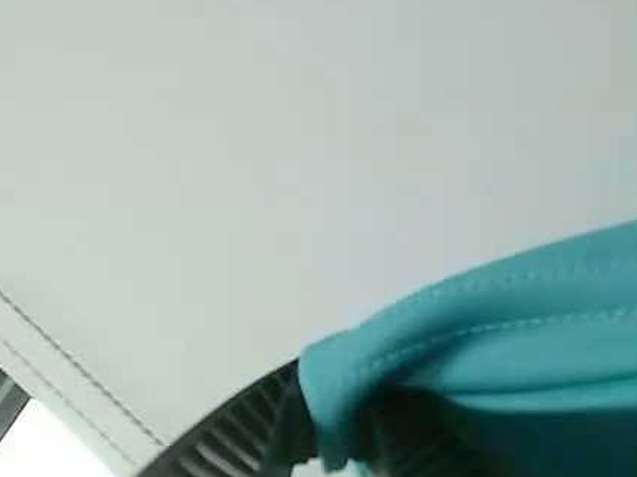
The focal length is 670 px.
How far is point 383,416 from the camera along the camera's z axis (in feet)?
0.38

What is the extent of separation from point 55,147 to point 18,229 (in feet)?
0.22

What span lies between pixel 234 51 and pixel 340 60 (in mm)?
65

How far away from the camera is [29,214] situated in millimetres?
478

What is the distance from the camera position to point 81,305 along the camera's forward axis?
485 mm

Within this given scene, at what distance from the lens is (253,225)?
43.9cm

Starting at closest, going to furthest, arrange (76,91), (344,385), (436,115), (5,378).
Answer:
(344,385), (436,115), (76,91), (5,378)

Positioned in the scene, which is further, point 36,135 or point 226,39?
point 36,135

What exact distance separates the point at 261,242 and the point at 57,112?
0.517 ft

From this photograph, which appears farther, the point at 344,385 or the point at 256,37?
the point at 256,37

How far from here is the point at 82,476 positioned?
60.6cm

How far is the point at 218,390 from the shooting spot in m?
0.47

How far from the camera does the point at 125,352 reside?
485 mm

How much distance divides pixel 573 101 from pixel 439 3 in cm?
9.3

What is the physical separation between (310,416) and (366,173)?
30.1cm

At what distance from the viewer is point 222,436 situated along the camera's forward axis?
0.345 feet

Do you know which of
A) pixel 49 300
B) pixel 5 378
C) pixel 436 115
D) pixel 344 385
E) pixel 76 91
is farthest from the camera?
pixel 5 378

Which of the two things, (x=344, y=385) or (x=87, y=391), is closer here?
(x=344, y=385)

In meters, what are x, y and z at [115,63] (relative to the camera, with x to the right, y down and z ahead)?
(-0.126, -0.109, 0.435)

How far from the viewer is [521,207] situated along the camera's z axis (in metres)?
0.39

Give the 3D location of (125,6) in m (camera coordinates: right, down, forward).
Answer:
(-0.117, -0.141, 0.425)

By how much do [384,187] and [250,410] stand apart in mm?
311

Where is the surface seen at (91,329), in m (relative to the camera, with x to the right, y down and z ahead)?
(-0.159, 0.064, 0.488)
